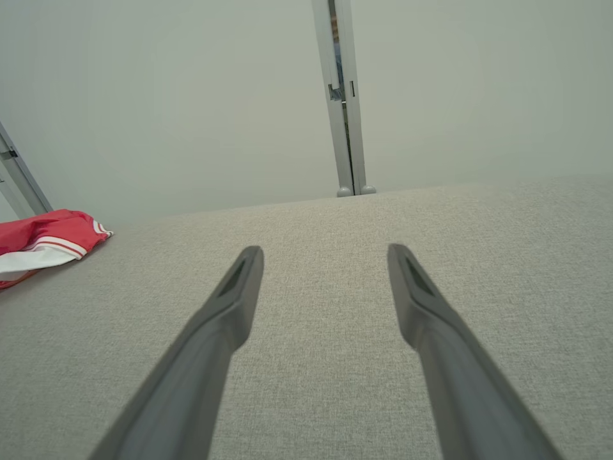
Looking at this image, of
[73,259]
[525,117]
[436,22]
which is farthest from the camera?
[525,117]

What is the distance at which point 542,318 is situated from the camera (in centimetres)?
24.0

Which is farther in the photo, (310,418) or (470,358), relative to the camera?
(310,418)

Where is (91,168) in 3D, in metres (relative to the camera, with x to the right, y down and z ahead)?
(-0.646, -0.184, 0.945)

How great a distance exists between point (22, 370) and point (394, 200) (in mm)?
473

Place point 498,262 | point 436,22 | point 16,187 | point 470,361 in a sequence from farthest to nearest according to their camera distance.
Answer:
1. point 16,187
2. point 436,22
3. point 498,262
4. point 470,361

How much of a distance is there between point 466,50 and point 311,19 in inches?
13.41

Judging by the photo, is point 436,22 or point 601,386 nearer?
point 601,386

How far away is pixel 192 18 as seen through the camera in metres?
0.706

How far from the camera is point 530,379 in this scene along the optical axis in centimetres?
20.5

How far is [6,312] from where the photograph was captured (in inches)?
15.37

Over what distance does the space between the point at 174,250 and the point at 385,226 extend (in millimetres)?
288

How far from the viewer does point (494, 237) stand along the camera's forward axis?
337 millimetres

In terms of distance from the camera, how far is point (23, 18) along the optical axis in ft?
2.445

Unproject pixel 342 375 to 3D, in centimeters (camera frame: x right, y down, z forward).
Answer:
(2.7, 10.9, 23.3)

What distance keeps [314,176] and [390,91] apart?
28.5cm

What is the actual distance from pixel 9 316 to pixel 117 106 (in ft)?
2.110

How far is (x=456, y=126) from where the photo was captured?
736mm

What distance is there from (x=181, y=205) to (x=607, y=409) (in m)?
0.989

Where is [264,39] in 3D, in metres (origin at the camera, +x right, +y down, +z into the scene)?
(-0.094, -0.432, 0.708)

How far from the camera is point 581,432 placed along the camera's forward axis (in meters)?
0.176

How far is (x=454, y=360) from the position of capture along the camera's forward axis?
0.066 m
